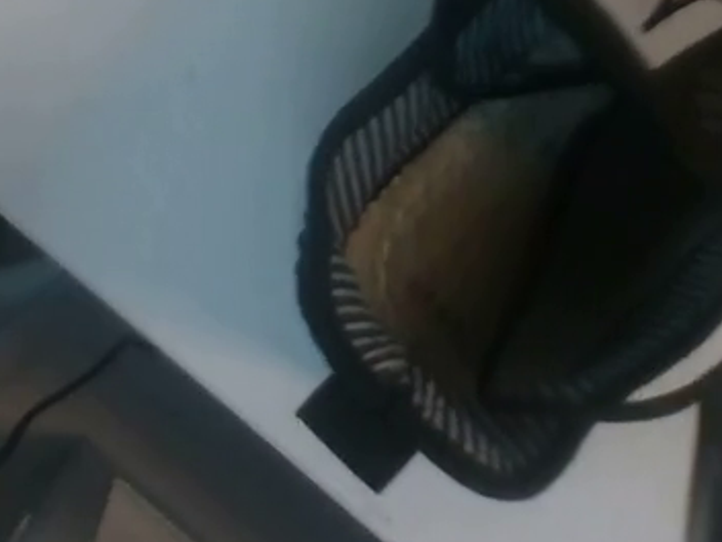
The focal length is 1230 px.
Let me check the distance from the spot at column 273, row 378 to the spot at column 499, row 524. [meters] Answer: 0.070 meters.
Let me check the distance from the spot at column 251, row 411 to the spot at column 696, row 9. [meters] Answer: 0.164 meters.
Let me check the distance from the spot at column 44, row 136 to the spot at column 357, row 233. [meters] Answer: 0.109 meters.
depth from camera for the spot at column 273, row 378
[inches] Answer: 12.8 inches.
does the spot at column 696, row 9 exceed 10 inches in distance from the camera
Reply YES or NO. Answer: NO.
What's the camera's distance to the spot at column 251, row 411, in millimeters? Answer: 327 millimeters.
